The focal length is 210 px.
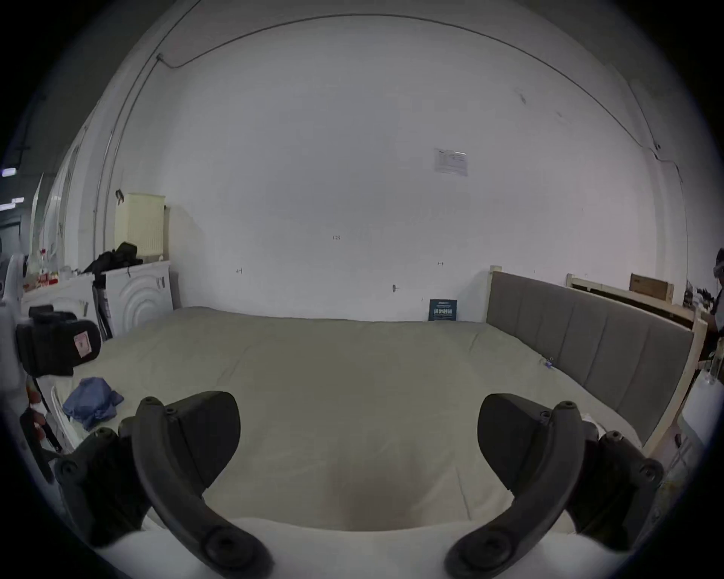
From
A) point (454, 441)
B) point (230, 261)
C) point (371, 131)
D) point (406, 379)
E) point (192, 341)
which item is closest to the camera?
point (454, 441)

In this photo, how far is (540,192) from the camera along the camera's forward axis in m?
1.075

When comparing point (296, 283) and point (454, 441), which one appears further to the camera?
point (296, 283)

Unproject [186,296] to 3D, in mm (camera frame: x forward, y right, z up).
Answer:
(1276, -1331, -51)

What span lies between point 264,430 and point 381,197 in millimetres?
1176

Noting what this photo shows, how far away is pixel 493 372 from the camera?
60.1 cm

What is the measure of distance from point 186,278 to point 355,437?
160.6 centimetres

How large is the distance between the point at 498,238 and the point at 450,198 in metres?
0.405

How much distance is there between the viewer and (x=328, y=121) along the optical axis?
41.29 inches

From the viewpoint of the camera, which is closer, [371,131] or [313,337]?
[313,337]

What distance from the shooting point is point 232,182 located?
1.122 m

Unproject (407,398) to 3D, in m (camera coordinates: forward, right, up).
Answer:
(0.532, 0.125, -0.296)

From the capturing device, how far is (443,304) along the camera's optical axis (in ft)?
4.064

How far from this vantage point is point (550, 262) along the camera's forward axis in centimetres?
116.3

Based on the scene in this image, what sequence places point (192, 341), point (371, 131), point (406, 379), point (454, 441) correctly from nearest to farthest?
point (454, 441) < point (406, 379) < point (192, 341) < point (371, 131)

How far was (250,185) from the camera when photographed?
112.8 centimetres

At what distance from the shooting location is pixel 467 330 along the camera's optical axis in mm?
1008

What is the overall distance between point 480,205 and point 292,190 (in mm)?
1137

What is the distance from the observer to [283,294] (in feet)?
4.084

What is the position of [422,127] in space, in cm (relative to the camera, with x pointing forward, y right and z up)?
(104.9, 37.2, 100.7)

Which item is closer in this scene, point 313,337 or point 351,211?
point 313,337

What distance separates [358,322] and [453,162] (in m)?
1.120

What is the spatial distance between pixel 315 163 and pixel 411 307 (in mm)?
1030
